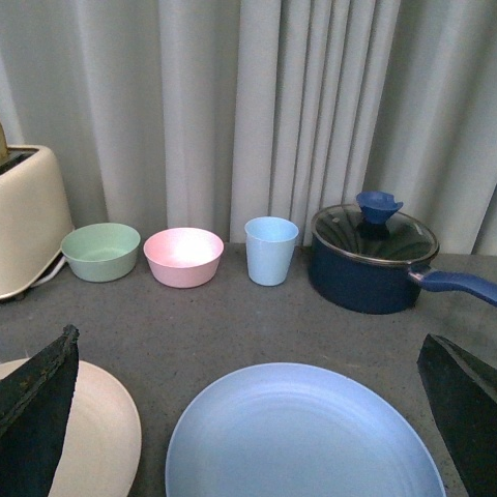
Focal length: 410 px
The light blue plate at 281,429 is located 12.9 inches from the end effector's fingertips.
With the gripper as reference, the cream-beige plate at 99,460 sits to the left.
Going by the hand-eye camera, the hand must shift toward the cream-beige plate at 99,460 down.
